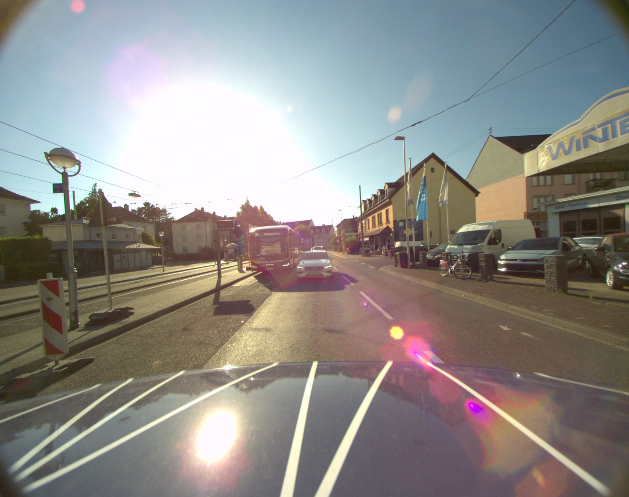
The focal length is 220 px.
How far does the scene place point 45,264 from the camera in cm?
1880

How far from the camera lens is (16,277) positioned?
680 inches

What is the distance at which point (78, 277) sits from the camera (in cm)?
2031

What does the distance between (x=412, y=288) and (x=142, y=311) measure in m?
9.09

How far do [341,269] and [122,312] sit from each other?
1251cm

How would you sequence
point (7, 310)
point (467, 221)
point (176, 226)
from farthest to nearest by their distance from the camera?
point (176, 226) > point (467, 221) > point (7, 310)

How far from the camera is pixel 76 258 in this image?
23.1 metres

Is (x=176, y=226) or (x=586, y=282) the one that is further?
(x=176, y=226)

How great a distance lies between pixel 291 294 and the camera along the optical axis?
8320 mm

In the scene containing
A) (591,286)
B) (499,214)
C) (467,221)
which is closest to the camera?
(591,286)

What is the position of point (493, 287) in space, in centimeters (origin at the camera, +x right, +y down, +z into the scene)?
(618, 127, 769)

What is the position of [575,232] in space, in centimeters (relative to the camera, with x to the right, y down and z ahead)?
(1798, -131, 1532)

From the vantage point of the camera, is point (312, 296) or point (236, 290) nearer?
point (312, 296)

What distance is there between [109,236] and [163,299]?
2769 centimetres

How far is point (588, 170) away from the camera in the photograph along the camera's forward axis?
24.5ft

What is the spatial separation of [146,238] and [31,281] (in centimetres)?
4264

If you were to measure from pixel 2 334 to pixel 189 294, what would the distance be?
166 inches

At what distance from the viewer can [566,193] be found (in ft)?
95.7

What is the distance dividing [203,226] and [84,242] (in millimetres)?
35810

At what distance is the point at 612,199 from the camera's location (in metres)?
13.3

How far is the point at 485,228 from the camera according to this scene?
1098 cm

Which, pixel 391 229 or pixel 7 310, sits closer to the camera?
pixel 7 310

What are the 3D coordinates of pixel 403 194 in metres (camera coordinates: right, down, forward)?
(11.37, -7.40, 28.75)
